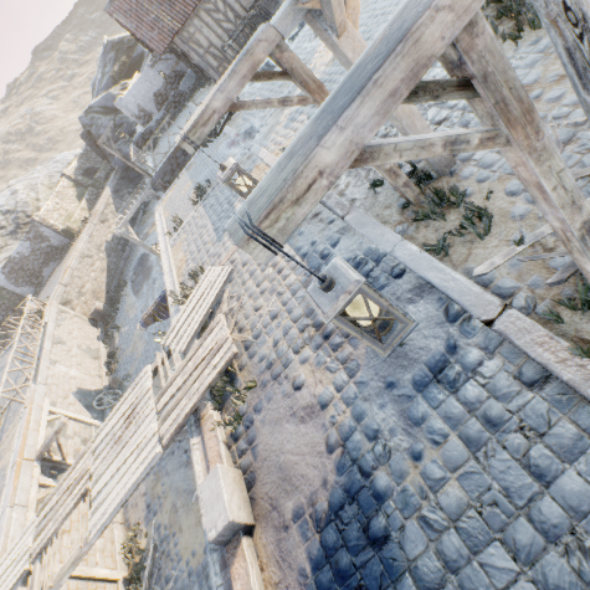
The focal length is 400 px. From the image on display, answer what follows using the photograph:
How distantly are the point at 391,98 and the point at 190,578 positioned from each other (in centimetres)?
1155

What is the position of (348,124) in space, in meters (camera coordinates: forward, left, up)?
(1.69, -0.23, 0.75)

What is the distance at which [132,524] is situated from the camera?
12707mm

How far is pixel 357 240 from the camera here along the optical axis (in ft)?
19.8

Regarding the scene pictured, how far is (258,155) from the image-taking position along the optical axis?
34.2 feet

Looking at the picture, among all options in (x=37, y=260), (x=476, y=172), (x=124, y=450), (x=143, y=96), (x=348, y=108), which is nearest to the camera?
(x=348, y=108)

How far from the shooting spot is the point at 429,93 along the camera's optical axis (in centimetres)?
185

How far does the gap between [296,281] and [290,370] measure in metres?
1.58

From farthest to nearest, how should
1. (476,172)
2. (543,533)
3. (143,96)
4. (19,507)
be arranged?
1. (143,96)
2. (19,507)
3. (476,172)
4. (543,533)

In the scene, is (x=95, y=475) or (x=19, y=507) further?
(x=19, y=507)

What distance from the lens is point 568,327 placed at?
3534mm

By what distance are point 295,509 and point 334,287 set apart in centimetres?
357

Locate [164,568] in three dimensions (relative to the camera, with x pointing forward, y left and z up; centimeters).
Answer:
(1080, 337, -692)

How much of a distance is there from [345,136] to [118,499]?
7273 mm

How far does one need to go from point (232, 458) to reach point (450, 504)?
123 inches

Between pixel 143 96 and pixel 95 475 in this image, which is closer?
pixel 95 475

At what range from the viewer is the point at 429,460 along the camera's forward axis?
3.88 metres

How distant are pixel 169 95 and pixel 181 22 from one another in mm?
7504

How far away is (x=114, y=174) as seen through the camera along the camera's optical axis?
3217cm

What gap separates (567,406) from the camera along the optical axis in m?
3.31

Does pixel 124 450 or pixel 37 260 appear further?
pixel 37 260

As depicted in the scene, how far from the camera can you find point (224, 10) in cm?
1769

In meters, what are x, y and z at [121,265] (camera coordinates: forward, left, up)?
(28.30, 12.66, 2.28)
